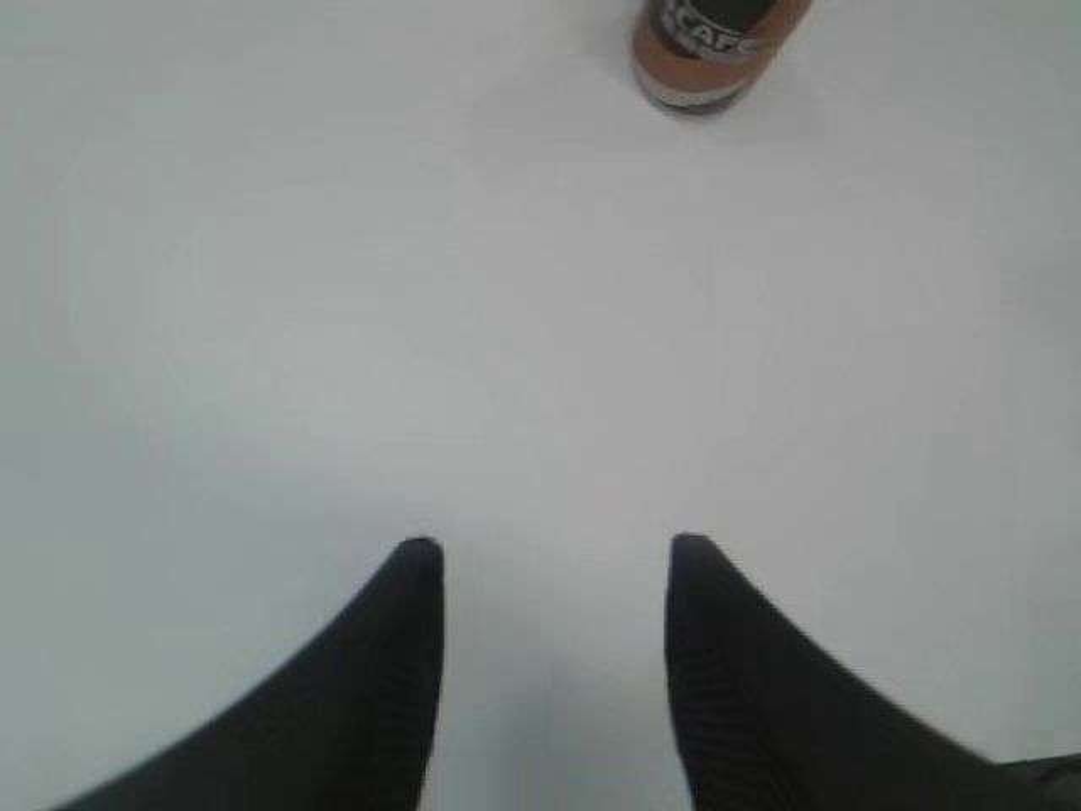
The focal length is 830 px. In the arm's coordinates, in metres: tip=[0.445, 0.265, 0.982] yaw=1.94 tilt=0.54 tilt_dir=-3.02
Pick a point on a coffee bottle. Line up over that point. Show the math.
Coffee bottle: at (703, 51)
Spot straight below the gripper: (471, 538)
Error right in the picture ≈ 0.083 m
Error up in the picture ≈ 0.188 m
Picture right, in the arm's axes = (cos(yaw), sin(yaw)) = (cos(1.94), sin(1.94)) = (-0.361, 0.933)
Picture up, in the arm's axes = (-sin(yaw), cos(yaw)) = (-0.933, -0.361)
Move = error right × picture right + error up × picture up = 0.083 × (-0.361, 0.933) + 0.188 × (-0.933, -0.361) = (-0.205, 0.010) m
Goal = tip + move = (0.445, 0.265) + (-0.205, 0.010) = (0.240, 0.275) m
Length of the move = √((-0.205)² + 0.010²) = 0.205 m
Lined up before the move (within 0.02 m)? 0.205 ≥ 0.02, so no
